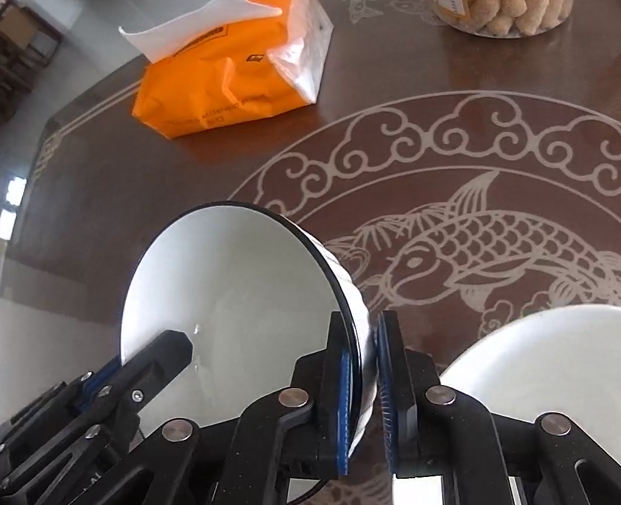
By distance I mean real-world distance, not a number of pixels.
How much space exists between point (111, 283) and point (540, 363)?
29.7cm

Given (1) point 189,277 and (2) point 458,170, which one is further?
(2) point 458,170

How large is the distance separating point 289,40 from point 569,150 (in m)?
0.167

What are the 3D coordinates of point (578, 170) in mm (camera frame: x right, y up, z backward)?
(128, 38, -144)

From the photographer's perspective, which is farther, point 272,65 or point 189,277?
point 272,65

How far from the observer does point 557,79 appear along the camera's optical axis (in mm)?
158

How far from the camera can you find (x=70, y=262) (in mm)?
326

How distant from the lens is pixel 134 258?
272 mm

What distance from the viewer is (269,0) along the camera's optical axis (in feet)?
0.655

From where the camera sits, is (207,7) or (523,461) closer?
(523,461)

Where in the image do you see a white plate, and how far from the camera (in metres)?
[592,382], 0.097 metres

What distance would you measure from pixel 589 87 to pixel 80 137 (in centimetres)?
52.1

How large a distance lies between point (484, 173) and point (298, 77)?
0.121 m

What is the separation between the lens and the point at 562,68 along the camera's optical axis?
0.519 ft

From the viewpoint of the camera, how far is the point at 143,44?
22.1 cm

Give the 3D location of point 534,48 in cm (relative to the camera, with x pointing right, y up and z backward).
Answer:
(13.0, 12.0, -16.9)

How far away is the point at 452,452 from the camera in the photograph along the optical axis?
0.064 meters

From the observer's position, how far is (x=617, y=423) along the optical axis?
0.092 m
